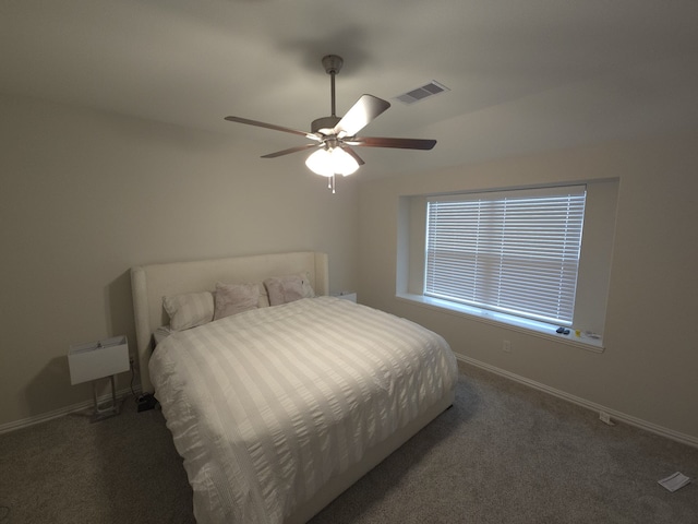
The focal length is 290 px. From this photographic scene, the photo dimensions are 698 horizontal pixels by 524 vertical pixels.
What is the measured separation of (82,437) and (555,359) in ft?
12.7

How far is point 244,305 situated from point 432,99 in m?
2.39

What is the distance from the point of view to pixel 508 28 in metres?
1.37

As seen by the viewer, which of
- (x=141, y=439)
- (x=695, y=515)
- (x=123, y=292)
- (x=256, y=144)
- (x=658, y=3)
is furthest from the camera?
(x=256, y=144)

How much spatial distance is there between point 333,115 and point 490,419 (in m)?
2.50

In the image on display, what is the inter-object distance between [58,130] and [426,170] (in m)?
3.36

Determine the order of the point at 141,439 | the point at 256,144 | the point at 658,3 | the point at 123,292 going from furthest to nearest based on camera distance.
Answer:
the point at 256,144 → the point at 123,292 → the point at 141,439 → the point at 658,3

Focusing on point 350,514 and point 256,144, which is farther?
point 256,144

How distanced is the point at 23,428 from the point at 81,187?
1910 mm

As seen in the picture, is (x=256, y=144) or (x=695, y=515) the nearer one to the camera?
(x=695, y=515)

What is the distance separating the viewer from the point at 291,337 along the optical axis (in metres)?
2.17

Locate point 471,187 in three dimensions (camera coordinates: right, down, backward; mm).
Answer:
(1290, -785, -3033)

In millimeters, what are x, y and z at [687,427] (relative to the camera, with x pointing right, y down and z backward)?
(2371, 1157, -2020)

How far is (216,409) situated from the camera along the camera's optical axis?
1.40 m

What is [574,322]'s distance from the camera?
2709mm

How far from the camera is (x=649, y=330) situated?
212cm

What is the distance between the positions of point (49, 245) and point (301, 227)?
2266mm

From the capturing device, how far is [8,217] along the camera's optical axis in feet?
6.84

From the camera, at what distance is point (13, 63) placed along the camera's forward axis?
5.54 ft

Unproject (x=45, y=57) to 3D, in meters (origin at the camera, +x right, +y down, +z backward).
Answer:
(-1.72, -1.15, -1.63)

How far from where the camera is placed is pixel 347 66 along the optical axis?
5.62ft

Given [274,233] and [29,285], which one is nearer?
[29,285]

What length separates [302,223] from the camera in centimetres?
369
